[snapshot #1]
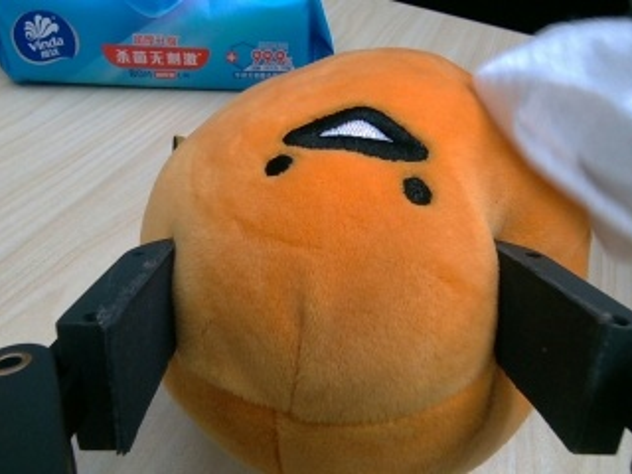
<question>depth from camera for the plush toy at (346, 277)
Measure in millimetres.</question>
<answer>73</answer>
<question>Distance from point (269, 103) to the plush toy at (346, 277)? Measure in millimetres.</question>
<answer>45</answer>
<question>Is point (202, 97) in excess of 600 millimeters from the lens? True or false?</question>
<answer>false</answer>
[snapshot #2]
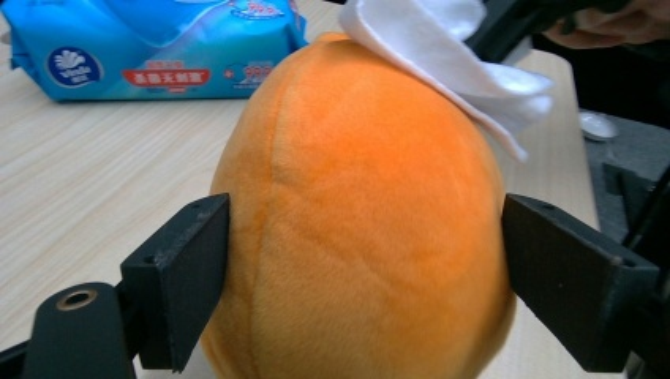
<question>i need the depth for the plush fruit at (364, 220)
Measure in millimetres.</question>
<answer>75</answer>
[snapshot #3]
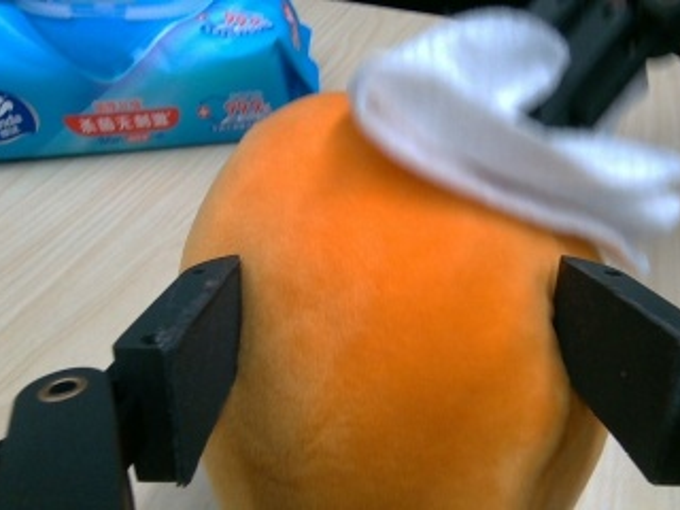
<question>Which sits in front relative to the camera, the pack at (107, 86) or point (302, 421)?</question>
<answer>point (302, 421)</answer>
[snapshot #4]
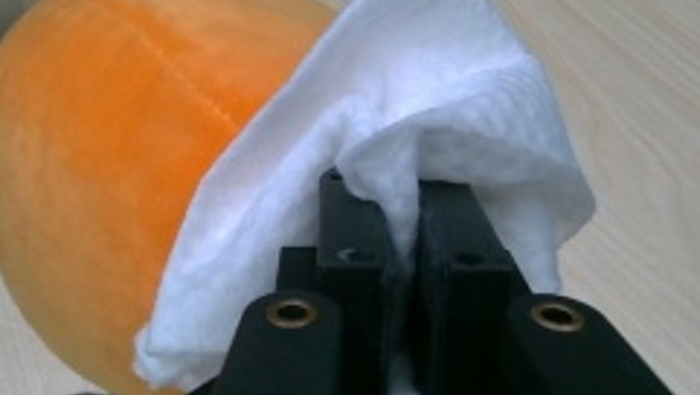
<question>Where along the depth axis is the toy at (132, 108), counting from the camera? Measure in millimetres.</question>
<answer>107</answer>
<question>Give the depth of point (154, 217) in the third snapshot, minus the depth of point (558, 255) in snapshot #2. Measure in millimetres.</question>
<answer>169</answer>
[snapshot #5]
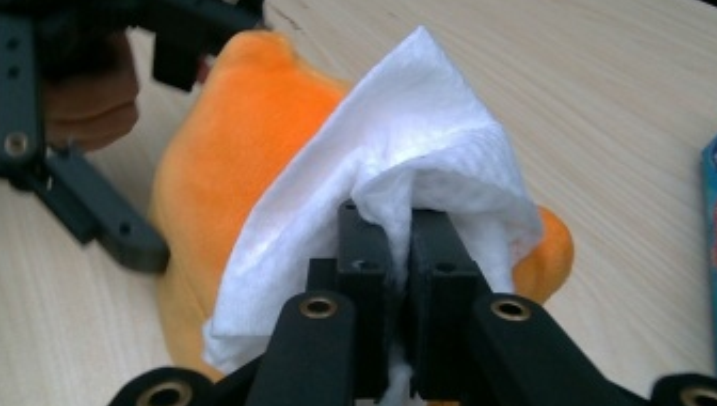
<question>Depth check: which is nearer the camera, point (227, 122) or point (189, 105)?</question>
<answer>point (227, 122)</answer>
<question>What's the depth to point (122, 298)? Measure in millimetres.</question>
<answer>225</answer>
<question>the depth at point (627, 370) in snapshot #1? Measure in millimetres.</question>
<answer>65</answer>
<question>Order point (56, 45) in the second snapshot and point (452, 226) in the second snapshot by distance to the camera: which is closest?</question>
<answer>point (452, 226) in the second snapshot</answer>
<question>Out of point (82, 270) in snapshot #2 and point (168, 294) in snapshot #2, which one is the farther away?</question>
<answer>point (82, 270) in snapshot #2</answer>
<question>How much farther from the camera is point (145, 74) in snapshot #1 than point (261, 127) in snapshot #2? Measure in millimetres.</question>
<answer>171</answer>
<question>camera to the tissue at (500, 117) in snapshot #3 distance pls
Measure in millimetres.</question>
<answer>88</answer>
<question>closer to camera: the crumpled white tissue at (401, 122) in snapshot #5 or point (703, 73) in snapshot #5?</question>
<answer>crumpled white tissue at (401, 122) in snapshot #5</answer>
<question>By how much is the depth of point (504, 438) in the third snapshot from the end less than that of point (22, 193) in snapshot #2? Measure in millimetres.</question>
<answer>126</answer>
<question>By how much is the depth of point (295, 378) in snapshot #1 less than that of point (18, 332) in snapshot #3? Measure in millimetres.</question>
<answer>127</answer>
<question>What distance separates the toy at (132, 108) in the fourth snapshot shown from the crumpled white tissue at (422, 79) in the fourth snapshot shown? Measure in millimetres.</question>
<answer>50</answer>
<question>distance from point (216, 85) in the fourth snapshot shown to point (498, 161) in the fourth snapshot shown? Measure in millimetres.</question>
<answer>47</answer>
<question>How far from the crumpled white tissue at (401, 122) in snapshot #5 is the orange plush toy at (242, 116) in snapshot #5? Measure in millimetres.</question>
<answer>42</answer>
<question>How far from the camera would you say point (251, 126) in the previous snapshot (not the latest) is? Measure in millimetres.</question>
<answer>94</answer>
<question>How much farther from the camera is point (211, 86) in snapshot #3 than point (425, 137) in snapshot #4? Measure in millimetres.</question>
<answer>164</answer>
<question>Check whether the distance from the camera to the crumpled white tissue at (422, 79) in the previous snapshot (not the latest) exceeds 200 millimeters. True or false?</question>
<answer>false</answer>
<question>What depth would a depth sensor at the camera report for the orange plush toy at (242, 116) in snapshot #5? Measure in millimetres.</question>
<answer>118</answer>
